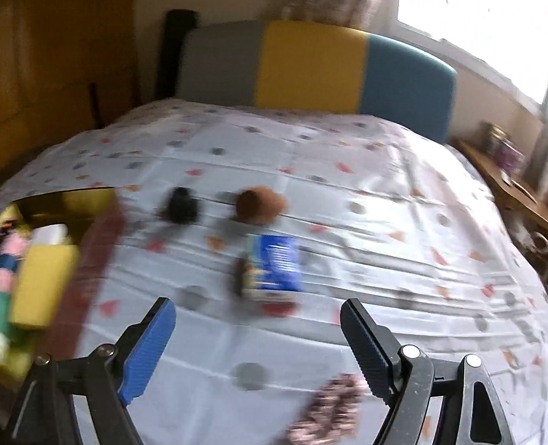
From where the picture was taken, the spot at pixel column 193, row 302 is about 22.3 cm away.
The depth of the spot at pixel column 57, row 201 is 26.8 cm.
From where the picture was taken, the spot at pixel column 163, row 355 is about 17.6 cm away.
The depth of the spot at pixel column 124, row 293 is 21.4 cm.
